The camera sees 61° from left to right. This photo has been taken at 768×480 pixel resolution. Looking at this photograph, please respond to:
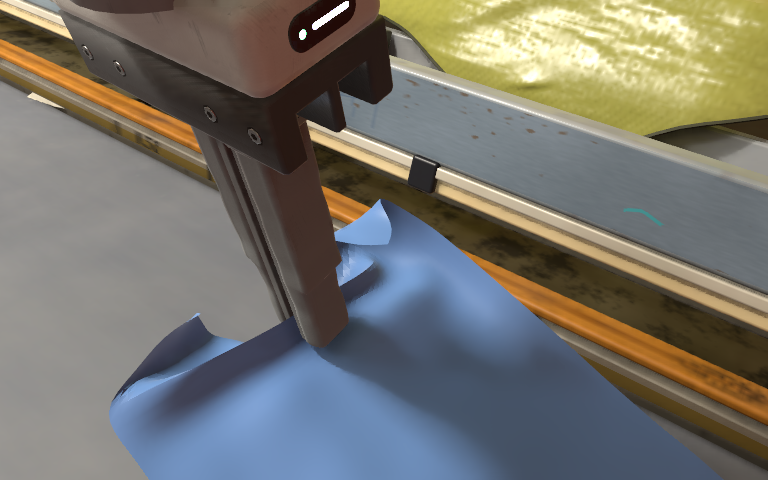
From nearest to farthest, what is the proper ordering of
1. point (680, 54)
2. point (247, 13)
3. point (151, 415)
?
point (247, 13) < point (151, 415) < point (680, 54)

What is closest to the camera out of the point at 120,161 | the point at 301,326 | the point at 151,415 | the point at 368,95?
the point at 368,95

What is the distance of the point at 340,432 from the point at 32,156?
0.35m

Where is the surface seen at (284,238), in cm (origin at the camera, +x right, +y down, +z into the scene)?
(-3.0, 0.0, 19.6)

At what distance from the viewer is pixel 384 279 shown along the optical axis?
280mm

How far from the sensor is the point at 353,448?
230 mm

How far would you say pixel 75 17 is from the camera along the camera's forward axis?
167mm

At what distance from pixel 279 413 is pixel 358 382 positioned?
0.115 feet

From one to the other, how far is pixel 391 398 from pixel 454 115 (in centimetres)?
14.8

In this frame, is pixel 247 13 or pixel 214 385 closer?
pixel 247 13

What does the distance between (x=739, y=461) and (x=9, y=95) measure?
56.8cm

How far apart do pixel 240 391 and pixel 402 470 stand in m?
0.06

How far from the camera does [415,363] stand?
0.26 m

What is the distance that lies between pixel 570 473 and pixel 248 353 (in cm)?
12.9

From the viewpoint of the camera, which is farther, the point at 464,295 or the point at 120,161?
the point at 120,161

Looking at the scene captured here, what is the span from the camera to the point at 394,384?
254 mm

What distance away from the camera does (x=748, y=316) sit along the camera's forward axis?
10.83 inches

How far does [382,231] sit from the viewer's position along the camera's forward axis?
0.27 m

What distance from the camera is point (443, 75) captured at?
337 millimetres

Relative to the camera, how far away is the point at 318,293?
0.738ft

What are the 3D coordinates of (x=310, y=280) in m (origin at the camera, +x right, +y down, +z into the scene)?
(-0.024, 0.013, 0.213)

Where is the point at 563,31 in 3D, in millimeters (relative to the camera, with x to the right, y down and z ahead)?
(126, -147, 462)

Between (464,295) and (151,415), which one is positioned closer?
(151,415)
